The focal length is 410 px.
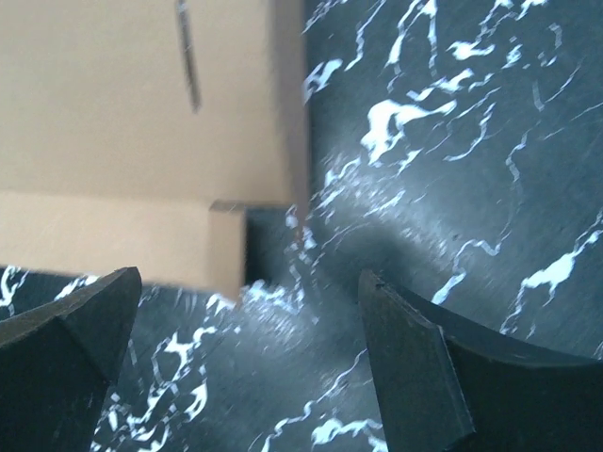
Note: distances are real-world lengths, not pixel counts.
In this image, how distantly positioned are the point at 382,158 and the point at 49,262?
253mm

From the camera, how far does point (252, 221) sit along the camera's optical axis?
0.270 m

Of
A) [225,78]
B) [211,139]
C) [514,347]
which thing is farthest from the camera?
[211,139]

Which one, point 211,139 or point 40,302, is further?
point 40,302

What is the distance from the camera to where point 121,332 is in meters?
0.127

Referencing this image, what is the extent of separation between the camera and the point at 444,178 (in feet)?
0.820

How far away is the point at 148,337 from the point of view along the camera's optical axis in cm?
28.1

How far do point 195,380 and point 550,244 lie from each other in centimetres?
23.5

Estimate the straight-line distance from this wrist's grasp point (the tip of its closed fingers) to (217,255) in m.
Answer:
0.126

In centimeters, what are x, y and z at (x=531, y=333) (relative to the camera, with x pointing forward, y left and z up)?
(24.0, -12.9, -6.1)

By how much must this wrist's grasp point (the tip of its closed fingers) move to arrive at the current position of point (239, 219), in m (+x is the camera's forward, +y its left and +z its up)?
(0.114, 0.020, 0.023)

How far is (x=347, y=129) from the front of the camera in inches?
10.24

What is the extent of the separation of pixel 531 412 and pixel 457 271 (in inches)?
7.82

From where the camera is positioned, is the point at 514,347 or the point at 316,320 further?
the point at 316,320

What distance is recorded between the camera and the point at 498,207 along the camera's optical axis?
0.244 metres

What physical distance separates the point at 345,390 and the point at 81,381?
0.190 metres

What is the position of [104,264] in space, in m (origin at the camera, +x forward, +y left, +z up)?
(0.285, 0.144, -0.028)

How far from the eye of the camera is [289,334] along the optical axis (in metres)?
0.264

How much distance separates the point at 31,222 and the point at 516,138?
0.336 m

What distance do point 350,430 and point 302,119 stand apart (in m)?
0.198

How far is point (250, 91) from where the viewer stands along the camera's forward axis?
22.9cm

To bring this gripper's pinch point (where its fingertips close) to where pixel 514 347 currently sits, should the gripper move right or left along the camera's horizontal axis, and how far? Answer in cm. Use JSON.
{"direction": "right", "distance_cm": 6.0}

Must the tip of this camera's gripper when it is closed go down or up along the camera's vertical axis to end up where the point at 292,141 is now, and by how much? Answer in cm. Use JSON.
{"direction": "up", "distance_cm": 7.1}

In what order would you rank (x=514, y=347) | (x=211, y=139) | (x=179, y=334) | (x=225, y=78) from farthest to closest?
(x=179, y=334) → (x=211, y=139) → (x=225, y=78) → (x=514, y=347)

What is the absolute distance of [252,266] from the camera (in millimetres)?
269

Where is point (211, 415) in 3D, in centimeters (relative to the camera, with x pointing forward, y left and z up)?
(27.2, 6.2, -12.9)
